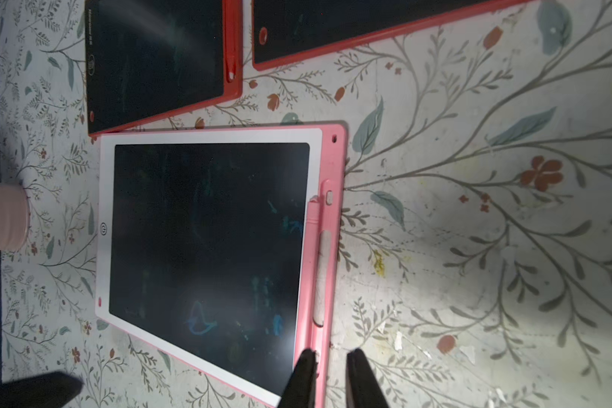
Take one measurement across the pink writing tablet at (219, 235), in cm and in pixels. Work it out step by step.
Physical size ≈ 18.7 cm
Opposite edges: (214, 377), (223, 128)
Apparent size = √((223 - 214)² + (377 - 128)²) = 249 px
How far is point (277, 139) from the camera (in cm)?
17.7
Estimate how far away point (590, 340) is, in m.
0.113
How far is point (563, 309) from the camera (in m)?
0.117
